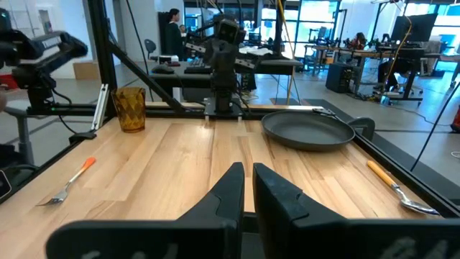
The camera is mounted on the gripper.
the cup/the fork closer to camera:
fork
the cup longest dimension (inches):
4.9
